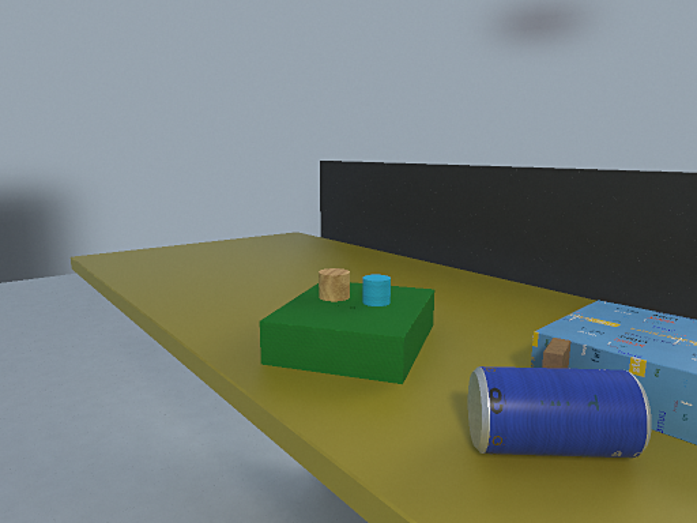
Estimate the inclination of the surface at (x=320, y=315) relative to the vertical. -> 90°.
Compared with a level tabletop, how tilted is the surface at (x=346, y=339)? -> 90°.
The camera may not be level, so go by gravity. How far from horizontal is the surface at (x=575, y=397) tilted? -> 44°.
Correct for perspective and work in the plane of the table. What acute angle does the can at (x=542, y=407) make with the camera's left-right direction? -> 3°.
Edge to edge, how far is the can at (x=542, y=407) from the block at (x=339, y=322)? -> 95 millimeters.
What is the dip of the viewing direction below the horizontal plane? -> 12°.
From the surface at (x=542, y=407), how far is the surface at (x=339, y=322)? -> 243 millimeters.
